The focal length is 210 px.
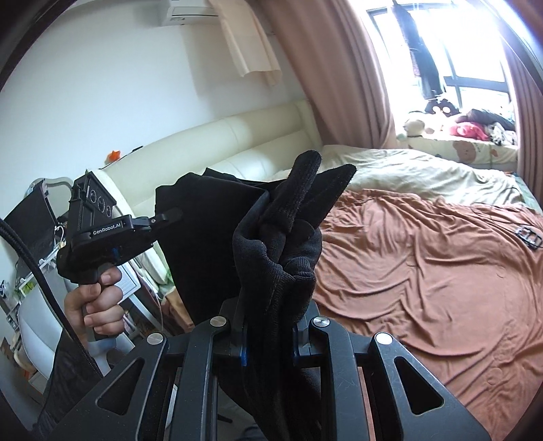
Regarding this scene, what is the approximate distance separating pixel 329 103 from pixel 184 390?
6.356ft

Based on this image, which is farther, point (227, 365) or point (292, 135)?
point (292, 135)

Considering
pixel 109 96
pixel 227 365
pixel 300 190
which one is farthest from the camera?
pixel 109 96

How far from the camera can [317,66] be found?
1.383 meters

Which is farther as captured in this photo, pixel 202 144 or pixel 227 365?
pixel 202 144

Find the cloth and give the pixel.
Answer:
(204, 237)

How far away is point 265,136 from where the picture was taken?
163.7cm

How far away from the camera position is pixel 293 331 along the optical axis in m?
0.078

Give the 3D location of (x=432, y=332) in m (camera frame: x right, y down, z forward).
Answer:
(0.394, 0.247, 0.385)

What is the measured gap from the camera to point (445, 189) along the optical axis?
834 millimetres

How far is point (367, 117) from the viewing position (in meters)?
1.422

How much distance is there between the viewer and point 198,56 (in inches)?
43.27

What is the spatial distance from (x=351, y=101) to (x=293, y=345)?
5.999ft

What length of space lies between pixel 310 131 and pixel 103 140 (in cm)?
165.7

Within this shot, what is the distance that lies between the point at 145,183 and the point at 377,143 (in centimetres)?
165.1

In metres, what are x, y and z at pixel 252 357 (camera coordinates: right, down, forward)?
(-0.008, 0.053, 0.082)

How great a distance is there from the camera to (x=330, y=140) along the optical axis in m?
1.769

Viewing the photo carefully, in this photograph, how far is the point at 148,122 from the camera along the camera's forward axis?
1067 mm
